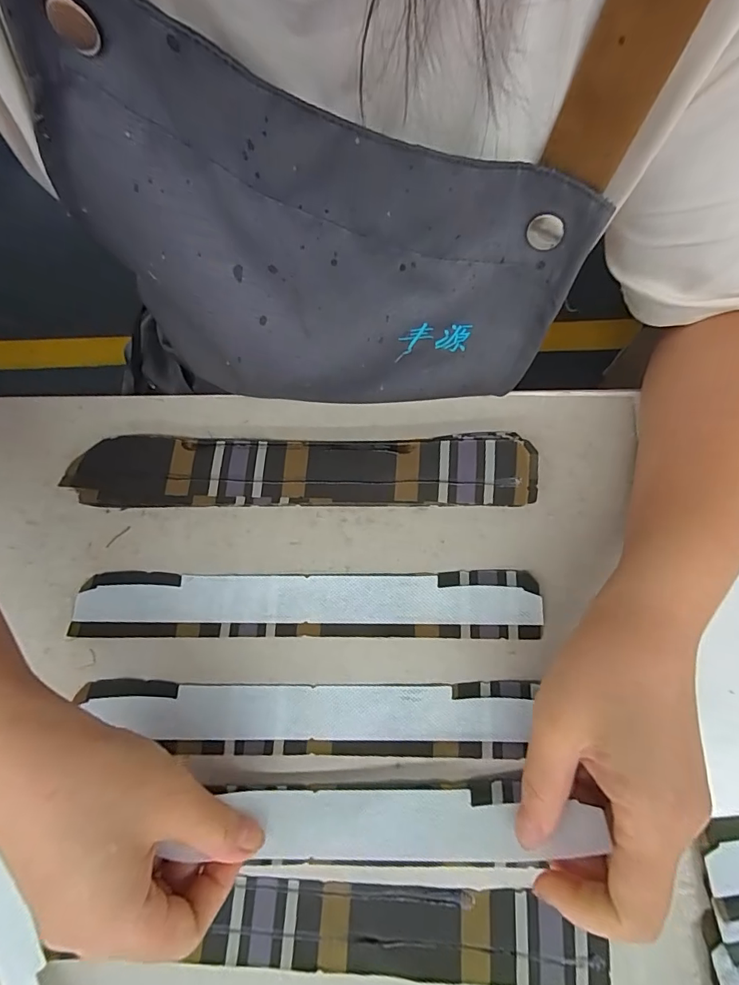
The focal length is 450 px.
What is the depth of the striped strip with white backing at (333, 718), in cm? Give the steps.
Opposite edges: (85, 709), (532, 715)
Real size ≈ 24.0 cm
Size in pixels = √((532 − 85)² + (715 − 709)²) = 447 px
Distance from the camera = focal length × real size ÷ size in pixels = 450 × 24.0 ÷ 447 = 24.2 cm
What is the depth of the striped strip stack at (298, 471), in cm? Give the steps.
Opposite edges: (66, 471), (537, 471)
Real size ≈ 28.6 cm
Size in pixels = 537 − 66 = 471 px
Distance from the camera = focal length × real size ÷ size in pixels = 450 × 28.6 ÷ 471 = 27.3 cm
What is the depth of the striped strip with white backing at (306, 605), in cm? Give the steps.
Opposite edges: (73, 605), (542, 605)
Real size ≈ 26.7 cm
Size in pixels = 542 − 73 = 469 px
Distance from the camera = focal length × real size ÷ size in pixels = 450 × 26.7 ÷ 469 = 25.6 cm
